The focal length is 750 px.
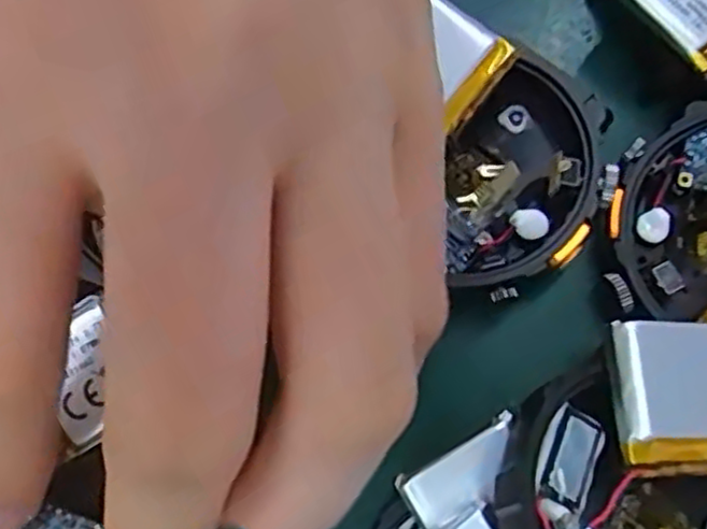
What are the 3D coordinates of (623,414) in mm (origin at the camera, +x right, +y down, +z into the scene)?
(41, 22, 113)

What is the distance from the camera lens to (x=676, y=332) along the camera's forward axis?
120 mm

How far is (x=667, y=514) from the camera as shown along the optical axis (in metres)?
0.12

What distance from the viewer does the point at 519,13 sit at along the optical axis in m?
0.16

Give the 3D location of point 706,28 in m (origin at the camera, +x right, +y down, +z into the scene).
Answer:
(0.064, -0.043, 0.133)

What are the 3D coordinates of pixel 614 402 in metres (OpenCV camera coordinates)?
(0.040, 0.021, 0.115)

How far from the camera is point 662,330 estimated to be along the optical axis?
119 mm

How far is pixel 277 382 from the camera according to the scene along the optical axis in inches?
3.52

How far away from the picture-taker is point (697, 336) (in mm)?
120

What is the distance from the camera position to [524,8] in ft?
0.51

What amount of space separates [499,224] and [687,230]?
1.38 inches

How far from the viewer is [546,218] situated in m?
0.13

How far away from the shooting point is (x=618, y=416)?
4.49 inches
